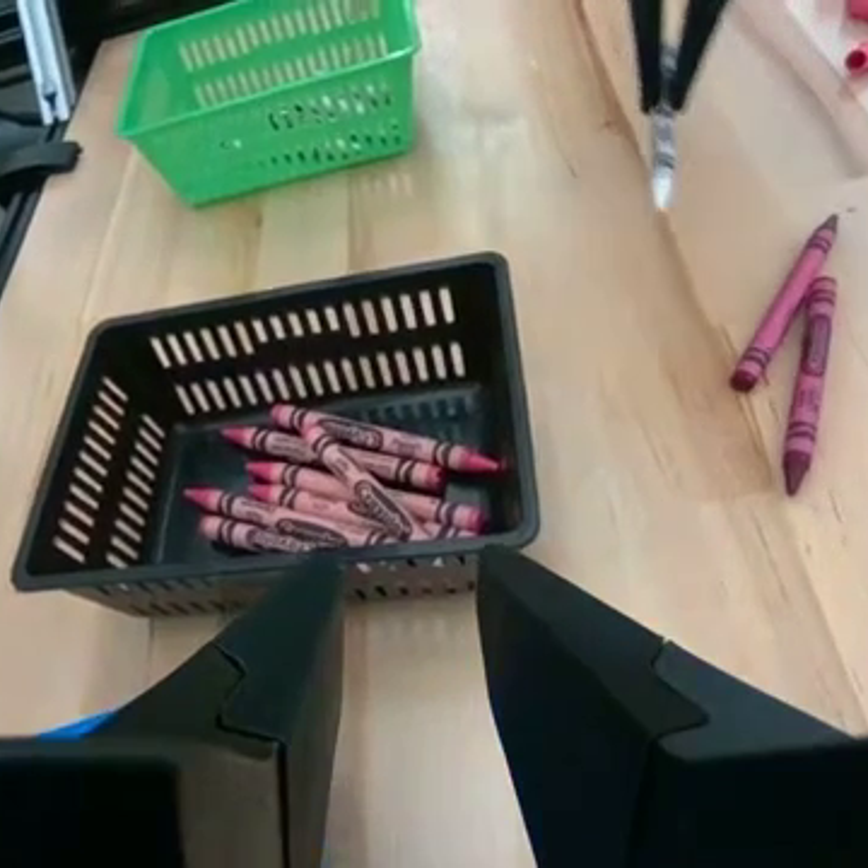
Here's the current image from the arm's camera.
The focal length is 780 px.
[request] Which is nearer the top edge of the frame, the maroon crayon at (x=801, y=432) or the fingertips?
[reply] The maroon crayon at (x=801, y=432).
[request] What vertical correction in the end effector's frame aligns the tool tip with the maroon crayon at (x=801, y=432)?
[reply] Down 0.028 m.
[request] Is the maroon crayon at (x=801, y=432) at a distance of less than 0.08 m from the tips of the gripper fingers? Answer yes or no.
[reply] No.
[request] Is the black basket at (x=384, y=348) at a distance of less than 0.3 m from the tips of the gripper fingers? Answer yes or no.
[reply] Yes.
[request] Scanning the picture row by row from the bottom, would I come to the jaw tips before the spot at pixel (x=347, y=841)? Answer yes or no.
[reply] No.
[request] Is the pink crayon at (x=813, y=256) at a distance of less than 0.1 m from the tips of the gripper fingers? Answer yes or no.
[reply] No.
